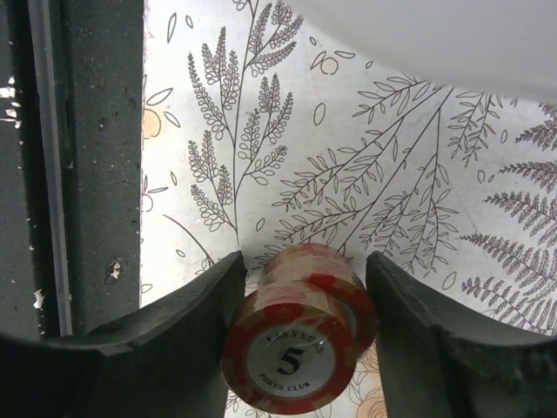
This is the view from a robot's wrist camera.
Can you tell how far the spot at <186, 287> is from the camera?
Around 4.2 inches
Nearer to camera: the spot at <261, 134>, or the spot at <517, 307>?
The spot at <261, 134>
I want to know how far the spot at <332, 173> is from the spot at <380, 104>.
Around 1.2 inches
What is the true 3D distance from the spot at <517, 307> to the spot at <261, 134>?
Around 5.4 inches
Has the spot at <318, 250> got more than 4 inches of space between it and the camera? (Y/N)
Y
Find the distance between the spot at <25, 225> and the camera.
Around 5.8 inches
